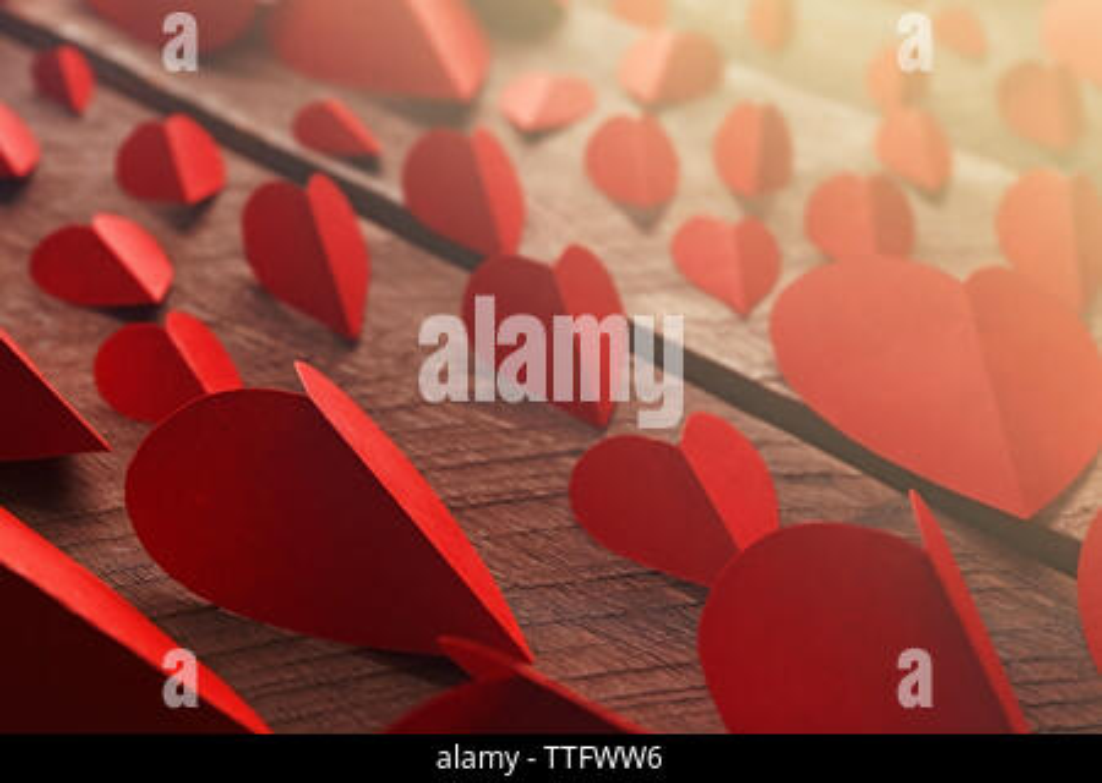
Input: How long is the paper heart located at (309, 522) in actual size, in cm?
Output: approximately 7.1 centimetres
